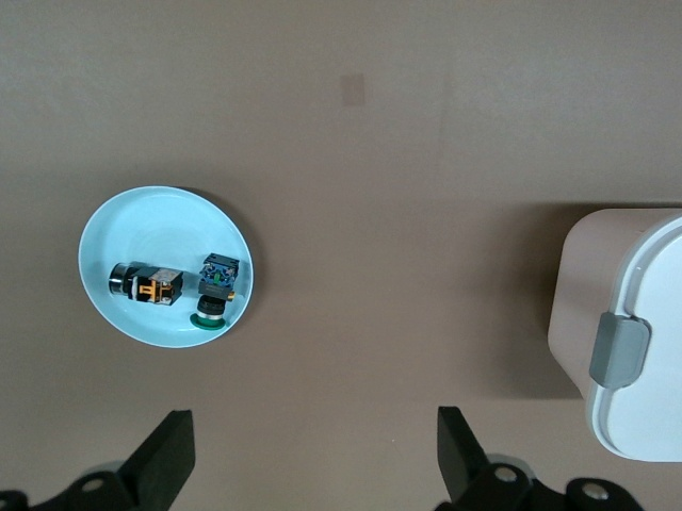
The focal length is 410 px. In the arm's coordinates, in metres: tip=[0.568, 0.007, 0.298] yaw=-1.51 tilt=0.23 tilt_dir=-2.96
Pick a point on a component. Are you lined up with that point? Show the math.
Component: pixel (215, 287)
Where the gripper would land: (326, 229)
Error right in the picture ≈ -0.119 m
Error up in the picture ≈ -0.052 m
Picture right, in the arm's axes = (cos(yaw), sin(yaw)) = (cos(-1.51), sin(-1.51)) = (0.061, -0.998)
Picture up, in the arm's axes = (-sin(yaw), cos(yaw)) = (0.998, 0.061)
Move = error right · picture right + error up · picture up = -0.119 · (0.061, -0.998) + (-0.052) · (0.998, 0.061) = (-0.059, 0.116) m
New position = tip + move = (0.568, 0.007) + (-0.059, 0.116) = (0.509, 0.123) m
Length of the move = √((-0.059)² + 0.116²) = 0.130 m
Lined up (within 0.02 m)? 0.130 ≥ 0.02, so no
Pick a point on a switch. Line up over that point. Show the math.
Switch: pixel (146, 283)
Where the gripper would land: (326, 229)
Error right in the picture ≈ -0.189 m
Error up in the picture ≈ -0.044 m
Picture right, in the arm's axes = (cos(yaw), sin(yaw)) = (cos(-1.51), sin(-1.51)) = (0.061, -0.998)
Picture up, in the arm's axes = (-sin(yaw), cos(yaw)) = (0.998, 0.061)
Move = error right · picture right + error up · picture up = -0.189 · (0.061, -0.998) + (-0.044) · (0.998, 0.061) = (-0.055, 0.186) m
New position = tip + move = (0.568, 0.007) + (-0.055, 0.186) = (0.513, 0.193) m
Length of the move = √((-0.055)² + 0.186²) = 0.194 m
Lined up before the move (within 0.02 m)? 0.194 ≥ 0.02, so no
